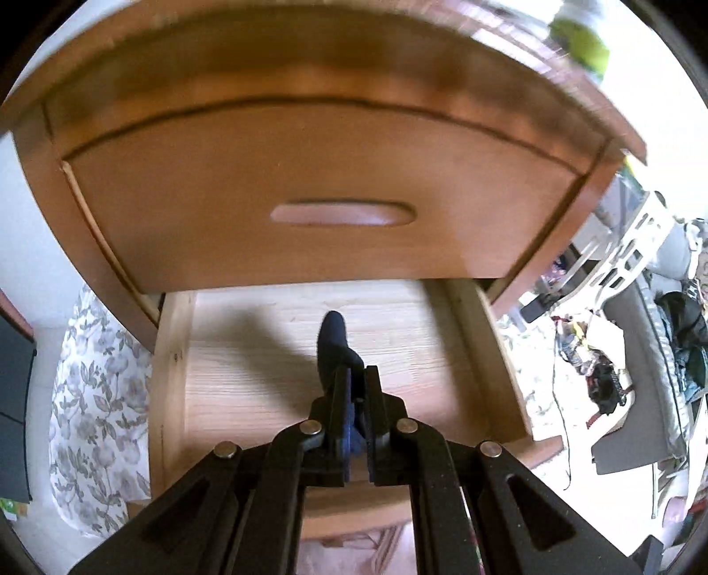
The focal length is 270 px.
Check whether point (123, 303) lies at a greater depth than point (498, 487).
Answer: Yes
Has point (157, 471) got more than 72mm of space between it and the camera?
Answer: Yes
What depth does the camera see point (507, 233) at?
Answer: About 208mm
Which one is more in the foreground, point (257, 440) or point (167, 391)?
Answer: Point (167, 391)
What's the depth of point (333, 278) in this frame?
Answer: About 229mm
